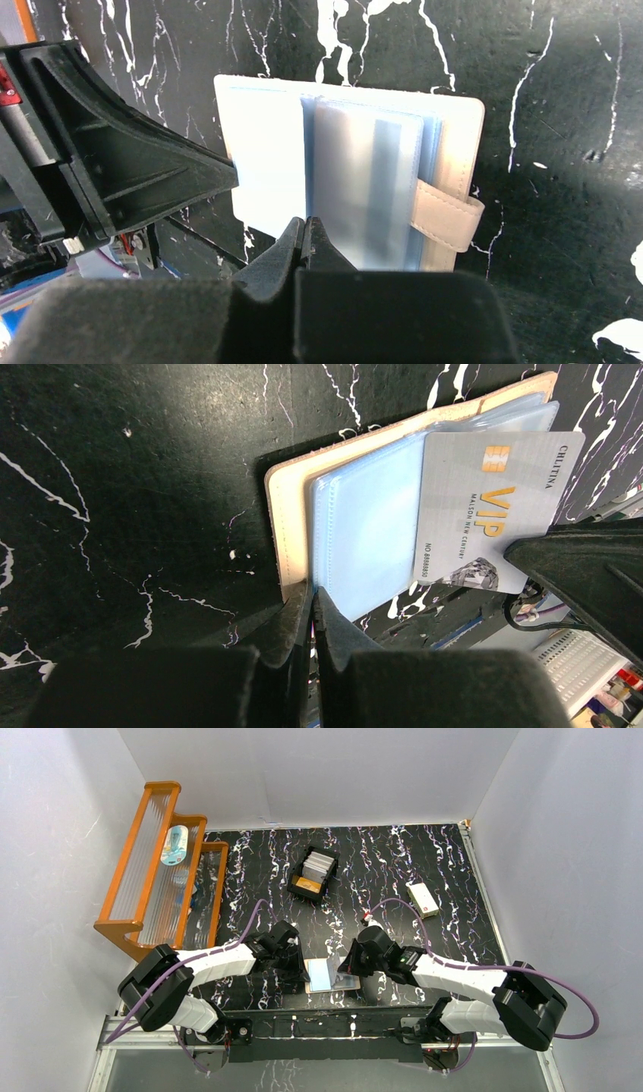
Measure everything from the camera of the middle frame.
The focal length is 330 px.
camera depth of the thin whitish-grey plastic VIP card at [492, 508]	5.5 inches
the thin whitish-grey plastic VIP card at [492, 508] sideways correction	right by 3.1 inches
